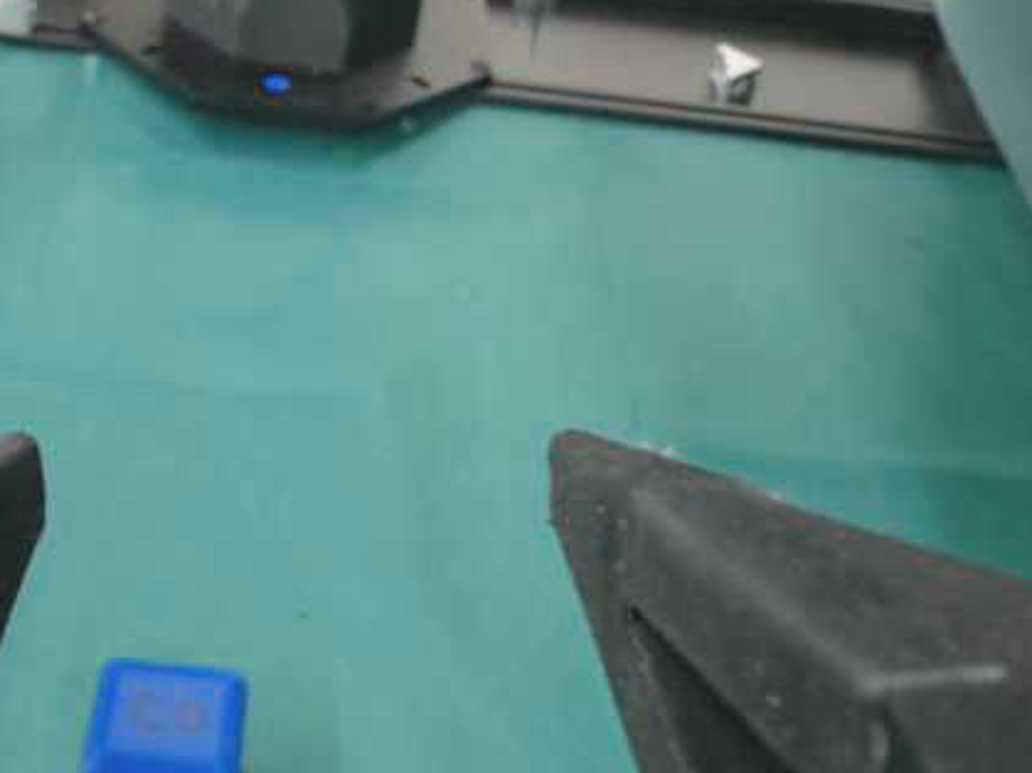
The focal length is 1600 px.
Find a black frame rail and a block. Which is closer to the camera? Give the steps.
Black frame rail: at (777, 25), depth ≈ 86.8 cm
Block: at (166, 764), depth ≈ 40.3 cm
Comparison: 40.3 < 86.8
Answer: block
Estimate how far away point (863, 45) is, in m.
0.869
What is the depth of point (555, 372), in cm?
62.2
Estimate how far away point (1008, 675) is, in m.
0.088
